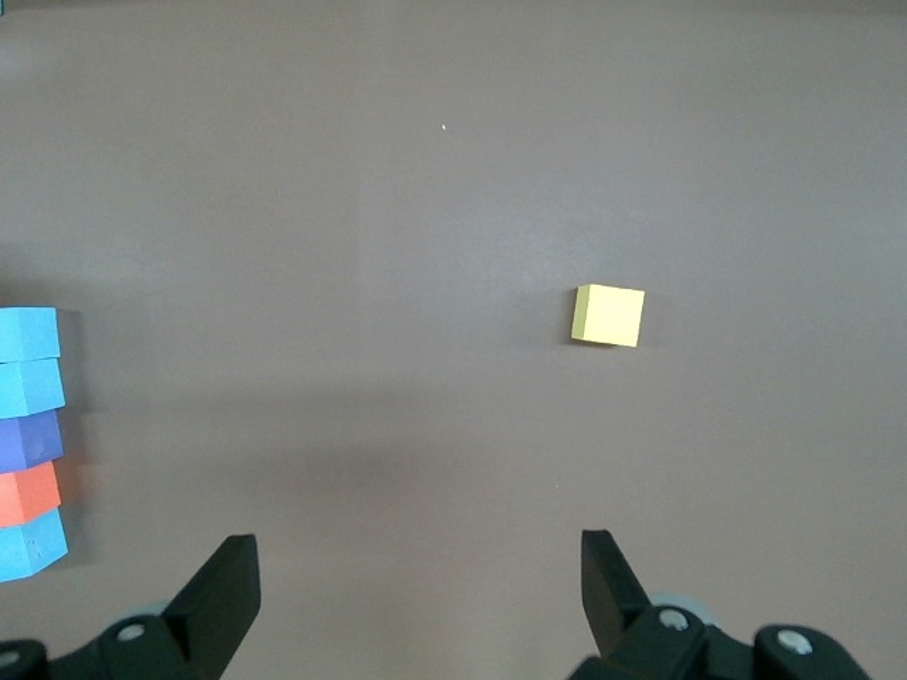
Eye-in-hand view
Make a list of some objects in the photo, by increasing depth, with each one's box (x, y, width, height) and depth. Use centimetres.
- light blue cube: [0, 307, 61, 56]; 59.3 cm
- light blue cube: [0, 358, 65, 60]; 59.3 cm
- yellow cube: [571, 285, 74, 62]; 59.6 cm
- purple cube: [0, 411, 62, 62]; 59.9 cm
- orange cube: [0, 462, 61, 65]; 61.5 cm

